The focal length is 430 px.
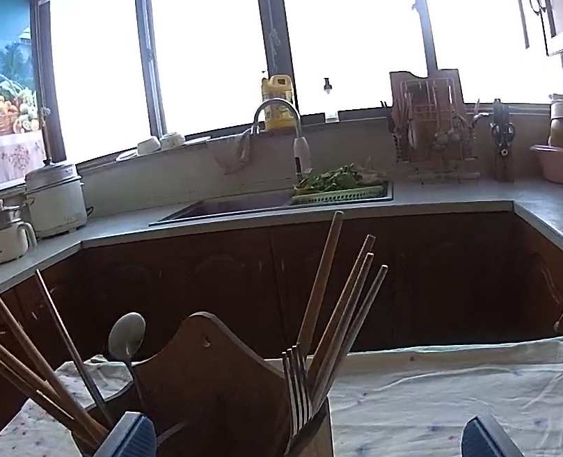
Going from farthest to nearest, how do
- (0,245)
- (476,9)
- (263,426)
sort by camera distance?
1. (476,9)
2. (0,245)
3. (263,426)

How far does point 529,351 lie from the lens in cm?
43.4

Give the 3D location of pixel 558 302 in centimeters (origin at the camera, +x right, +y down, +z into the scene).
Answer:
(57.9, 13.4, 75.5)

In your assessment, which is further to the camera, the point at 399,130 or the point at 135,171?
the point at 135,171

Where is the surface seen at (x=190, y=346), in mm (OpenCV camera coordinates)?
(-55, 69, 245)

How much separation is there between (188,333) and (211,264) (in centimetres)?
111.7

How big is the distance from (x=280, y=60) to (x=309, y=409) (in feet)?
6.187

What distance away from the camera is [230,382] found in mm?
234

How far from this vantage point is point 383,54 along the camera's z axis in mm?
1769

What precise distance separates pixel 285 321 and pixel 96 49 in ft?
6.009

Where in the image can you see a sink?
(227, 209)

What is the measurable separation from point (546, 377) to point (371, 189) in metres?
1.014

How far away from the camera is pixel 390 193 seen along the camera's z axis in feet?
4.424

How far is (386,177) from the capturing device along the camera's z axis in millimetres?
1624

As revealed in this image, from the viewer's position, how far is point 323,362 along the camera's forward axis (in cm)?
20.8

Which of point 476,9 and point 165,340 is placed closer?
point 165,340

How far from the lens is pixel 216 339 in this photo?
0.235m

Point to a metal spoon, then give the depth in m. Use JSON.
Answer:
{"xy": [127, 337], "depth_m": 0.283}

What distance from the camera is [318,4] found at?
5.892ft
